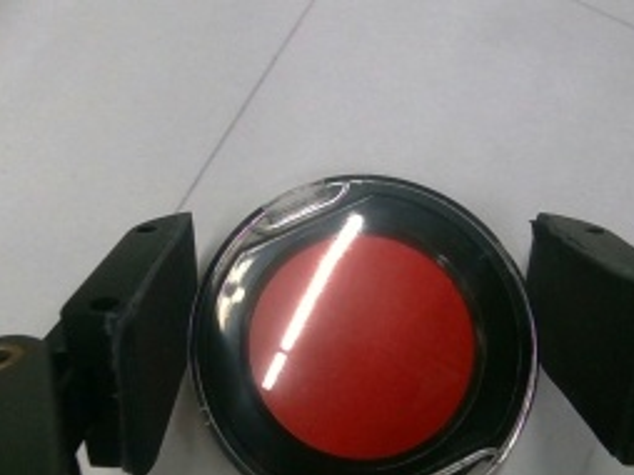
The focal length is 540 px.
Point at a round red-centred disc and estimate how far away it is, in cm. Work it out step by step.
Position in the image: (360, 331)
Edges: (248, 346), (473, 346)
Size in pixels = 473 - 248 = 225 px
True size ≈ 3.7 cm
Distance = focal length · true size / size in pixels = 540 · 3.7 / 225 = 8.9 cm
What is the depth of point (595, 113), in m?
0.118
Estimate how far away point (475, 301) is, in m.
0.090
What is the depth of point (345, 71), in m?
0.119
